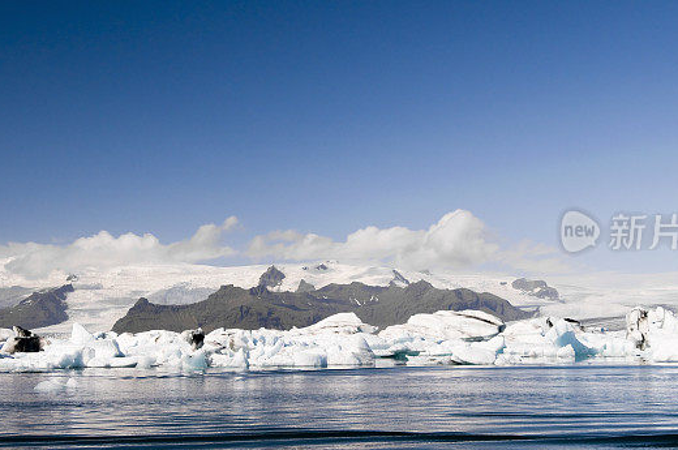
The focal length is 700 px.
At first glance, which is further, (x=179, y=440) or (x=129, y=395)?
(x=129, y=395)

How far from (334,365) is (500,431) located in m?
63.7

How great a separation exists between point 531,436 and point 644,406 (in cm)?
985

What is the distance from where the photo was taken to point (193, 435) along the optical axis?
14.8 meters

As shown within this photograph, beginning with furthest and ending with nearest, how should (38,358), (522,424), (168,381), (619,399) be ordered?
(38,358), (168,381), (619,399), (522,424)

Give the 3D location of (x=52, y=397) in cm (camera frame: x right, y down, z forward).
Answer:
(-1208, 729, 2918)

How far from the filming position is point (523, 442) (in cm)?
1285

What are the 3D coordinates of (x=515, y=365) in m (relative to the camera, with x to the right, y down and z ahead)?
(18.51, 14.84, 73.33)

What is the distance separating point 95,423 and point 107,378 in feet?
103

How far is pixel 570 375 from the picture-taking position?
158 ft

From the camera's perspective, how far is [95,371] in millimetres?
65581

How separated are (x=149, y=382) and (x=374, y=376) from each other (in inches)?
632

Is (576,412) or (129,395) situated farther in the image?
(129,395)

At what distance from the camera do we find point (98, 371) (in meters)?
65.4

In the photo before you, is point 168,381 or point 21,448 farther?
point 168,381

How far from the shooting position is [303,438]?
45.5ft

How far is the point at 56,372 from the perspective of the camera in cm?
6332

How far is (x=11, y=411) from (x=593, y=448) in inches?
706

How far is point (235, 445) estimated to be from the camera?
13.0m

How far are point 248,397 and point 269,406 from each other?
5.30 metres

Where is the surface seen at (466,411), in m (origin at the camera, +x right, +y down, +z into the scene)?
(3.73, 5.50, 20.53)

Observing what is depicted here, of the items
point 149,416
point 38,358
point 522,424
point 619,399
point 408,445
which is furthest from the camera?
point 38,358

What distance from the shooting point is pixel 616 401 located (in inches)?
962
